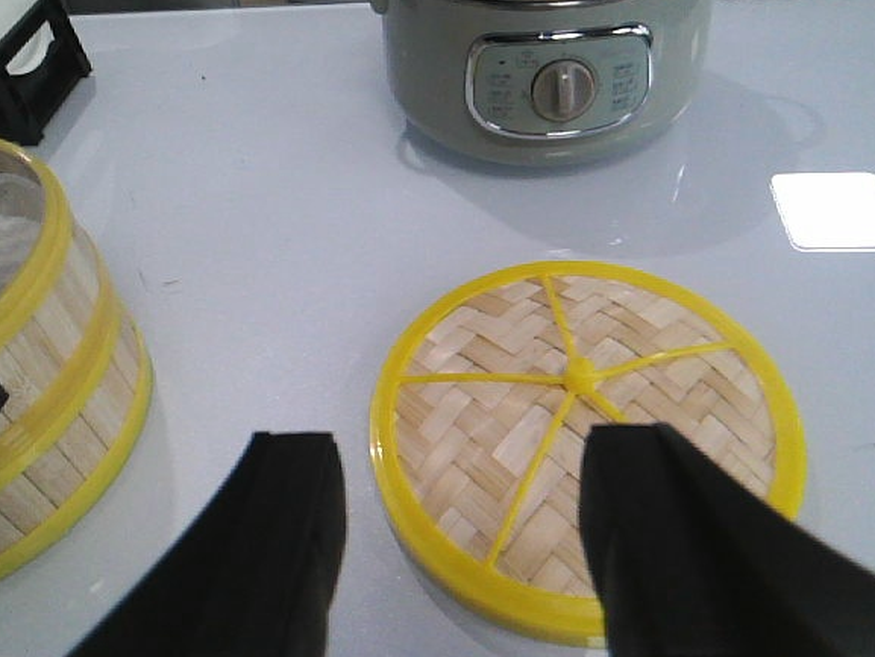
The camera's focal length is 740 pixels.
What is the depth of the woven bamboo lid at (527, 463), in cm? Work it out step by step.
True span: about 21.8 cm
Edges: (403, 543), (741, 328)
Span in the image = sqrt((741 - 403)^2 + (543 - 328)^2) = 401 px
Distance from the camera = focal length * true span / span in the image = 740 * 21.8 / 401 = 40.2 cm
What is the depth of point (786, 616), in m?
0.065
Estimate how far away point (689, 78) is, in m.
0.528
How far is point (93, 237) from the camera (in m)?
0.538
